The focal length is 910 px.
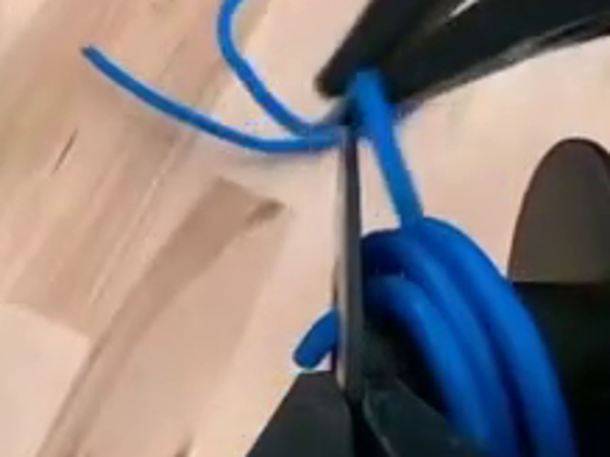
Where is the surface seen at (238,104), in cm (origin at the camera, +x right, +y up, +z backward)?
(-2.5, 4.6, -33.6)

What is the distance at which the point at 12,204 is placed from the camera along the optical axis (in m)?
0.306

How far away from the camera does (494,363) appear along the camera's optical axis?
11.2 centimetres

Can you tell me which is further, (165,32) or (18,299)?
(165,32)

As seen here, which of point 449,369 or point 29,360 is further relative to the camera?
point 29,360

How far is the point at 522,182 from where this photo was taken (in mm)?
344

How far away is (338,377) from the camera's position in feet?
0.333

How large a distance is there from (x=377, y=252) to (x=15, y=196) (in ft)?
0.693

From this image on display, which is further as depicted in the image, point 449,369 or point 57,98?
point 57,98

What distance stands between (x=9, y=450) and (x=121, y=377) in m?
0.041

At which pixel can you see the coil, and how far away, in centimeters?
[469,352], 11.1 centimeters

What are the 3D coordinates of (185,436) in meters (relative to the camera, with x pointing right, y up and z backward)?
(-0.039, -0.067, -0.289)

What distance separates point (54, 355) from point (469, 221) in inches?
6.12

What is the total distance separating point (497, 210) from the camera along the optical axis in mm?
339

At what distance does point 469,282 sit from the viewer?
11.7 cm

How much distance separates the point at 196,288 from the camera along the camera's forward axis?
1.010ft

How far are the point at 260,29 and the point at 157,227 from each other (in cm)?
9.1

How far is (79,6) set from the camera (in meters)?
0.338
